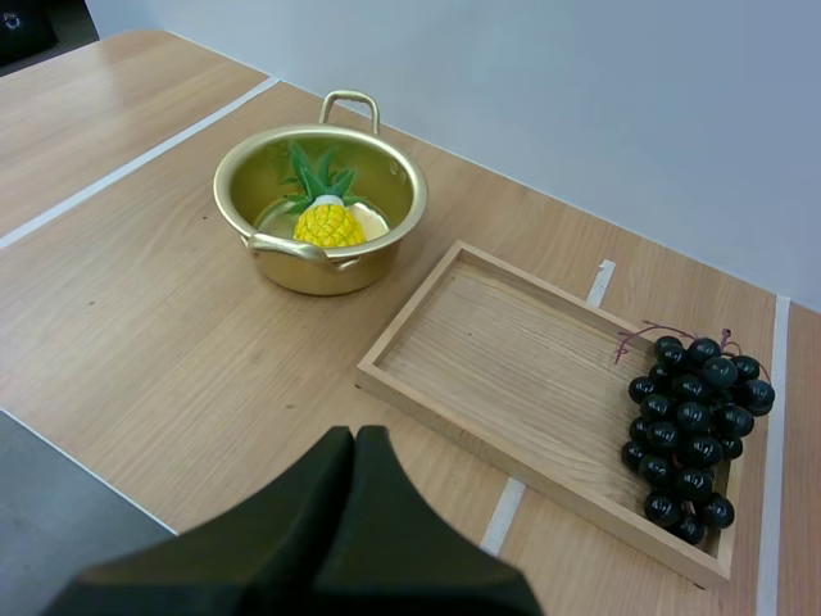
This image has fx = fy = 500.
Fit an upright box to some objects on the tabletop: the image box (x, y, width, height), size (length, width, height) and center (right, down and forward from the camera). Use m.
1. wooden tray: [357, 243, 378, 345]; [0.259, 0.164, 0.024]; [0.111, 0.059, 0.369] m

